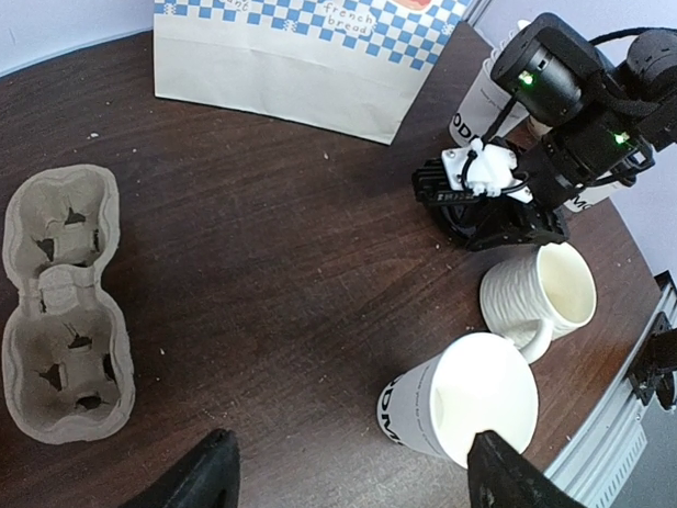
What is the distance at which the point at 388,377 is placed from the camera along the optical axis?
0.304 m

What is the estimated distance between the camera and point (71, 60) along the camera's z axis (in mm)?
345

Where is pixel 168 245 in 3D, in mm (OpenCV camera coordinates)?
(-146, -8, 296)

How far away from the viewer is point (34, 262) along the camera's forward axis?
23.0 cm

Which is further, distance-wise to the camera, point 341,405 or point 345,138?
point 345,138

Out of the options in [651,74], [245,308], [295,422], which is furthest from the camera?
[245,308]

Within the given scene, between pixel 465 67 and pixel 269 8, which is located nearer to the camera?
pixel 269 8

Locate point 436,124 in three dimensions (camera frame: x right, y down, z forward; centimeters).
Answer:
(13.1, -17.5, 46.7)

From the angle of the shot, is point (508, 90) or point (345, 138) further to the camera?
point (345, 138)

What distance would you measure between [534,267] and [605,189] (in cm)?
26.3

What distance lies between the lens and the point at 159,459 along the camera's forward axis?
0.223m

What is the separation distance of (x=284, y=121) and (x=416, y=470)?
373mm

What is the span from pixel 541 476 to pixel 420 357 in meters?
0.264

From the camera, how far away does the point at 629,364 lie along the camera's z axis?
403mm

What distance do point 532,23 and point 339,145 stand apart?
0.244 metres

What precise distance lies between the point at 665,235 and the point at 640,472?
1.485 feet

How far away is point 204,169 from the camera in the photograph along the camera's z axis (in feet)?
1.101

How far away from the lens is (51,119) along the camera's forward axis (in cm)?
30.6

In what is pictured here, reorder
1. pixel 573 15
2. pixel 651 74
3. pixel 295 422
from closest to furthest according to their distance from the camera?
pixel 651 74
pixel 295 422
pixel 573 15

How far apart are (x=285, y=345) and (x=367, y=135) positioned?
25.0 centimetres

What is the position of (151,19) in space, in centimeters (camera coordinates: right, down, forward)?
(-26.5, -33.1, 40.5)

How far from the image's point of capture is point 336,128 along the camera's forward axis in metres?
0.401

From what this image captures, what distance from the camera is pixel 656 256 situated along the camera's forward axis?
0.553 meters
